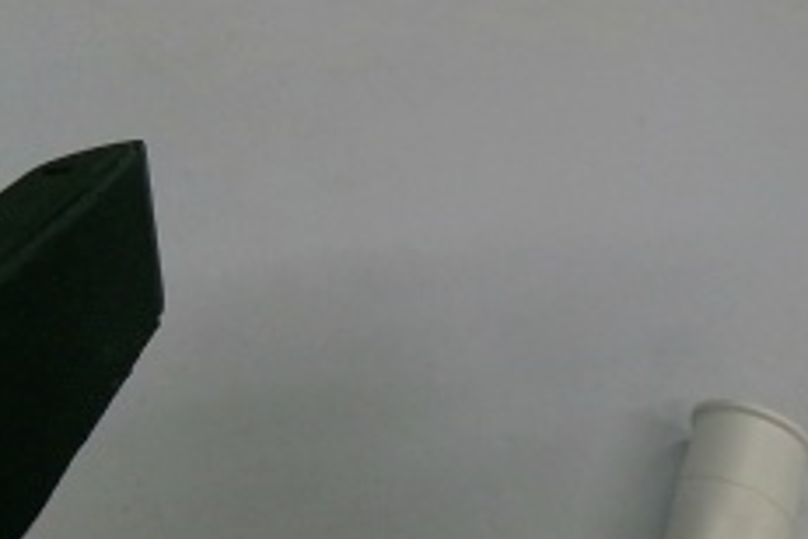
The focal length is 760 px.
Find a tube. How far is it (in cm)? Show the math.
Pixel: (732, 488)
Edges: (676, 489), (795, 515)
Apparent size = √((795 - 676)² + (515 - 489)²) = 122 px
Real size ≈ 2.4 cm
Distance = focal length × real size / apparent size = 760 × 2.4 / 122 = 15.0 cm
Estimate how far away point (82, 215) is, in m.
0.075
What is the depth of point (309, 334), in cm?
18.5
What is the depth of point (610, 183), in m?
0.230
